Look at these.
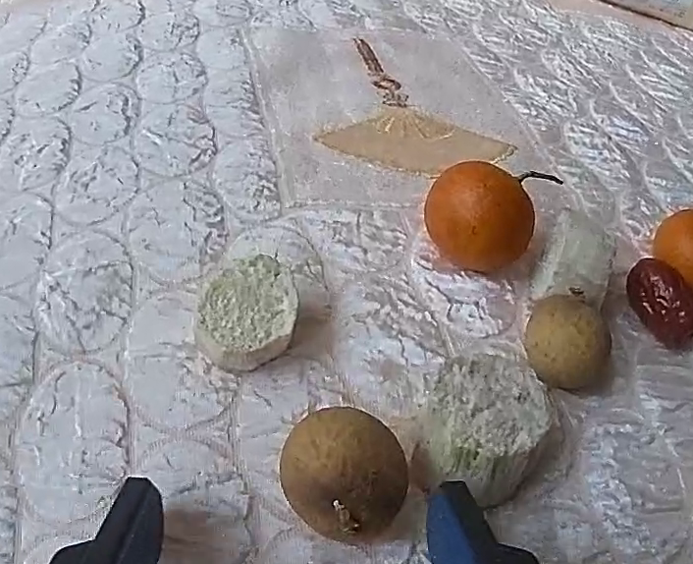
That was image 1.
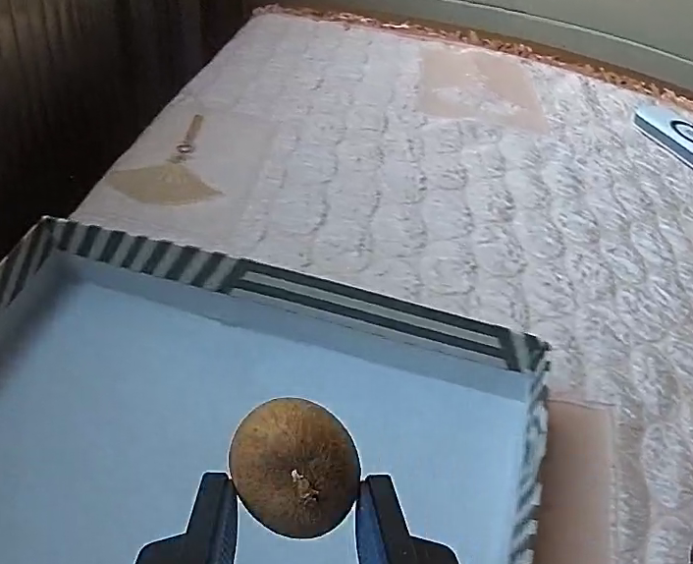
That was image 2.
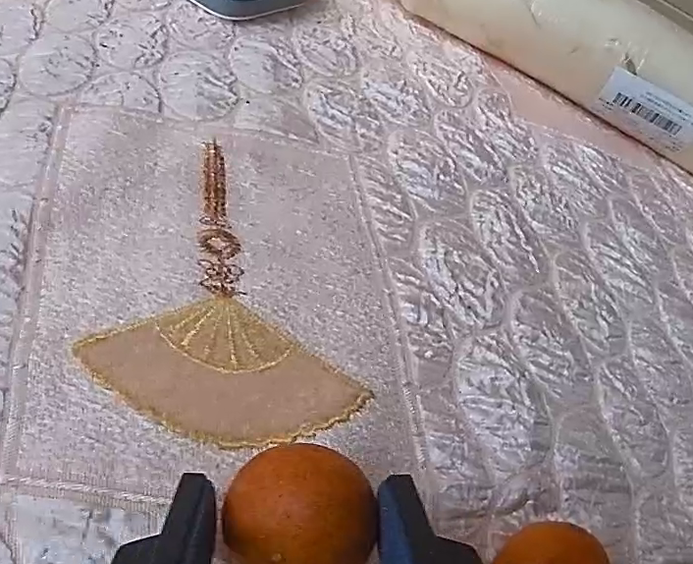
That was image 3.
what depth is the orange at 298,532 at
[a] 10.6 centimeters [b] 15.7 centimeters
[a]
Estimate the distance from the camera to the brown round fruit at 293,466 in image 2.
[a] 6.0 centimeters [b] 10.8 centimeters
[b]
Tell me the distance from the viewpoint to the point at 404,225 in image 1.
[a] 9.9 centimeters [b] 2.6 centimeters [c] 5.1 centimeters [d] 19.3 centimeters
[d]
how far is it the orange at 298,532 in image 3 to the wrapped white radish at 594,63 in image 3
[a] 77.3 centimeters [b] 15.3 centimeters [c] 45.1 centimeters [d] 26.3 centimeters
[d]
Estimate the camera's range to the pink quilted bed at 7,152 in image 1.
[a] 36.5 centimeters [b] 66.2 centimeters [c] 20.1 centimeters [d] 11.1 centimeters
[c]
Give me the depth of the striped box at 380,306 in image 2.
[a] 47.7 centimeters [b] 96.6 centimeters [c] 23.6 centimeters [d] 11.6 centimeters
[c]
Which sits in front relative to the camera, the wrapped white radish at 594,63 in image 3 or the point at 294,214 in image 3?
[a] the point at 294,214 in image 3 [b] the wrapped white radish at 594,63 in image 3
[a]
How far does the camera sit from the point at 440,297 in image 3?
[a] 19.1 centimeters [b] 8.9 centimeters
[a]
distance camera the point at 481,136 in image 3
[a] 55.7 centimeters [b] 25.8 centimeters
[b]
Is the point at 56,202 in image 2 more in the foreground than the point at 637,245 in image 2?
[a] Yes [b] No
[b]
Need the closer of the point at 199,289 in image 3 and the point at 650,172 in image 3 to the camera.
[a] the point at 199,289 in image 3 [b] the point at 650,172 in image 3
[a]
